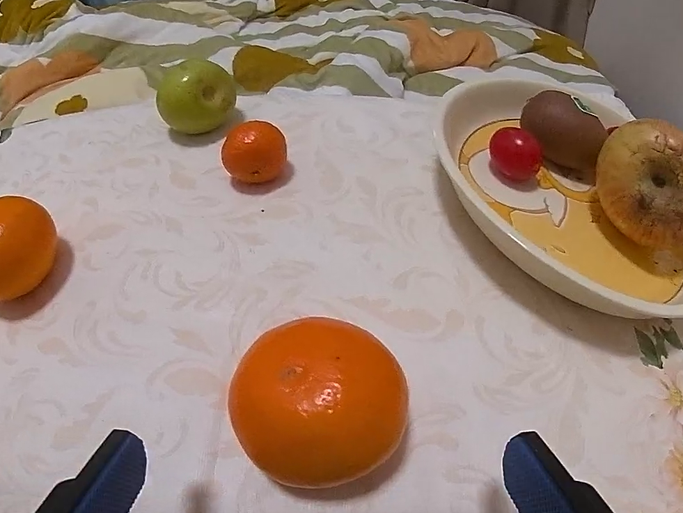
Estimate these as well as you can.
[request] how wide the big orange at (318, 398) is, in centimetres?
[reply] Roughly 5.7 centimetres
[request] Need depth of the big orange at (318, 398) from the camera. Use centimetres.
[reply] Roughly 12.2 centimetres
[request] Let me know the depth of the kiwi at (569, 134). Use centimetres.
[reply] Roughly 20.7 centimetres
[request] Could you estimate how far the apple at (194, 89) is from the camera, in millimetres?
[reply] Roughly 230 millimetres
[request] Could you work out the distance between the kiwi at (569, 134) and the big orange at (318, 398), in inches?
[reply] Roughly 8.5 inches
